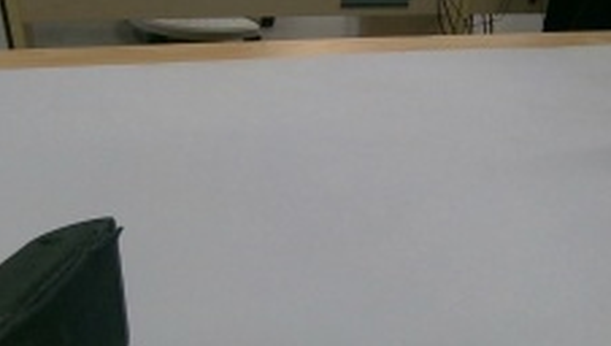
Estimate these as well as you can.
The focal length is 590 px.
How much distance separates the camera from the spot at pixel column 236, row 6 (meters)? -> Its depth is about 1.515 meters.
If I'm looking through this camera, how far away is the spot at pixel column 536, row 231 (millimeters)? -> Roughly 284 millimeters from the viewpoint.
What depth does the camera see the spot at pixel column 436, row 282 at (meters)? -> Close to 0.245 meters.
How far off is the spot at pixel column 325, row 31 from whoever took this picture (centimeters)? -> Maybe 185.3 centimeters.
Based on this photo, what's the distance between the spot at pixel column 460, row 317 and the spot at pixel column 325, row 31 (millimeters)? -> Best guess: 1699 millimeters.
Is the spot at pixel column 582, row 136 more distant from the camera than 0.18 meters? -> Yep.
